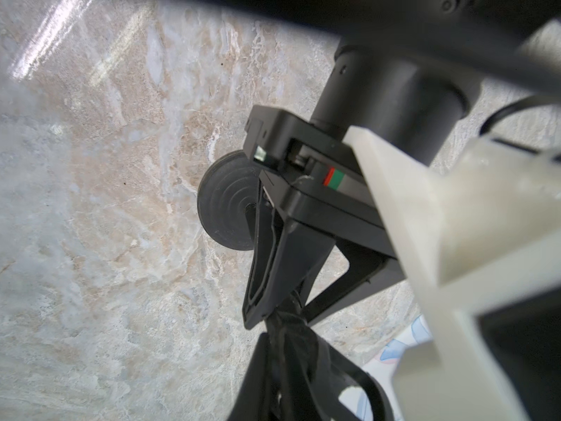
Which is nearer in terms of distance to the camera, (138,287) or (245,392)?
(245,392)

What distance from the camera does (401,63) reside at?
0.087 metres

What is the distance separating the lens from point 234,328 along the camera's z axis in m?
0.369

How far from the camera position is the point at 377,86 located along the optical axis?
0.091 metres

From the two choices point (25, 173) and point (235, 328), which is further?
point (235, 328)

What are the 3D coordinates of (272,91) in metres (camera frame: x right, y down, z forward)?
(-0.009, -0.112, 0.238)

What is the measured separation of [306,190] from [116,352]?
15.17 inches

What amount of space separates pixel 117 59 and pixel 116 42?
0.039 ft

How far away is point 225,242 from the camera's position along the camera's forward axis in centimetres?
28.3

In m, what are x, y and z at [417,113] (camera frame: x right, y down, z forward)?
(0.052, -0.034, 0.089)

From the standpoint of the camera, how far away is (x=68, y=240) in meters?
0.243

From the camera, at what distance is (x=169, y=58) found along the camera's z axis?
20.3cm

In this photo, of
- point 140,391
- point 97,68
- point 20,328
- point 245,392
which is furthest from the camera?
point 140,391

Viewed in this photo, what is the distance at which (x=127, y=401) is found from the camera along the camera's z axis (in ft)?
1.226

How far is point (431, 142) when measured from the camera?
95 mm

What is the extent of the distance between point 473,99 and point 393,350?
1.851 ft

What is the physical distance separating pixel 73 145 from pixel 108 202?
0.056 meters

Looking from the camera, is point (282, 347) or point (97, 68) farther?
point (97, 68)

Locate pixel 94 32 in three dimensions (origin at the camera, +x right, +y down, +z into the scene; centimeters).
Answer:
(-14.5, -13.0, 18.3)

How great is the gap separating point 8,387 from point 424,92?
52.6cm

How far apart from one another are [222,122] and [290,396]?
0.226 m

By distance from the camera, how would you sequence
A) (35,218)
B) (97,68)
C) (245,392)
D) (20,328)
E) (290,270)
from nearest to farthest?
(245,392) → (290,270) → (97,68) → (35,218) → (20,328)

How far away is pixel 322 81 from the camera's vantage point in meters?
0.247
